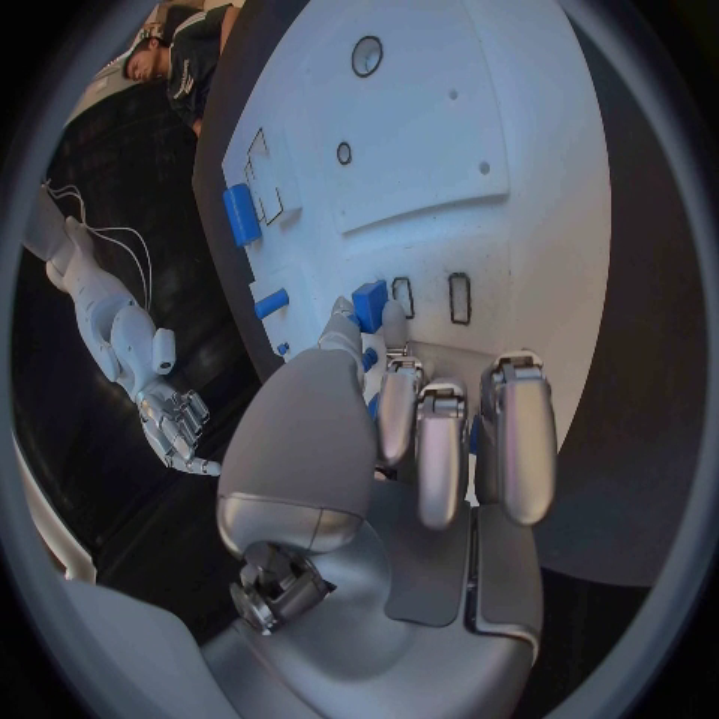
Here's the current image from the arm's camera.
Which is closest to the camera between the spot at 363,231 and the spot at 363,156? the spot at 363,156
13cm — is the spot at 480,152 closer than that to the camera? (yes/no) yes
I want the depth gap: how far behind the spot at 505,193 is the spot at 346,232, in centimetres? 6.0cm
Tell me how far into the scene the spot at 492,277 sits, measured from the camera. In centimetres, please. 8.6cm
How far from the camera would you say the spot at 393,229 is, in centimetres? 10.8cm
